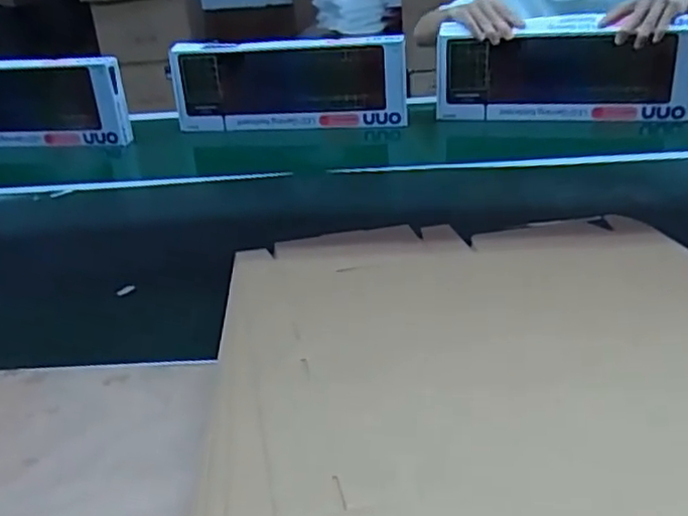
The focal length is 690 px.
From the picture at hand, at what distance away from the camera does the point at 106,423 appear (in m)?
0.600

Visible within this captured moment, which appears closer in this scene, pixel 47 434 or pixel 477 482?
pixel 477 482

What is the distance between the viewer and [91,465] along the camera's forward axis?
55.7cm

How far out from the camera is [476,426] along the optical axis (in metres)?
0.488

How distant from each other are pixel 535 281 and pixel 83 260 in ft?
2.663

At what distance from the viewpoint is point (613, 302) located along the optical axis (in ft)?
2.049

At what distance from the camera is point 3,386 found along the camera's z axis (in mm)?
656

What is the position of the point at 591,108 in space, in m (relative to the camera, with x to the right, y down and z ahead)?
(0.480, -0.290, 1.332)

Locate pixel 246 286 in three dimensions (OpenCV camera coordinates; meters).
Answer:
(-0.099, 0.029, 0.697)

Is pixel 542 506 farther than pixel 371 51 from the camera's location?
No

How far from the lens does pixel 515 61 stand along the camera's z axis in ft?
4.351

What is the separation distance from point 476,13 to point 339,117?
335mm

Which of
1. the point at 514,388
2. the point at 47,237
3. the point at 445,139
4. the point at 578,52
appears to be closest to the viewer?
the point at 514,388

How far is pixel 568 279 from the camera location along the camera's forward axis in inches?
26.20

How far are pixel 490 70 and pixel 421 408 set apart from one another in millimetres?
983

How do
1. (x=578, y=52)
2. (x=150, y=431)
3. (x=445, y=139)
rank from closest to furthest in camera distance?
1. (x=150, y=431)
2. (x=578, y=52)
3. (x=445, y=139)

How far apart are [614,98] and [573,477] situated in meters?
1.044

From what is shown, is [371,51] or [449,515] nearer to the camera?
[449,515]

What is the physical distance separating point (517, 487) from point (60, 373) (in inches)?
17.68

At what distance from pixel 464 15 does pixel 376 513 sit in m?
1.154

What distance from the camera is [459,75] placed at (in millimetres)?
1373

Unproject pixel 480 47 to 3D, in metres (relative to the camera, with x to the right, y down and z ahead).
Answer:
(0.265, -0.405, 1.329)

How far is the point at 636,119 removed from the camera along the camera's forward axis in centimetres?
131.7
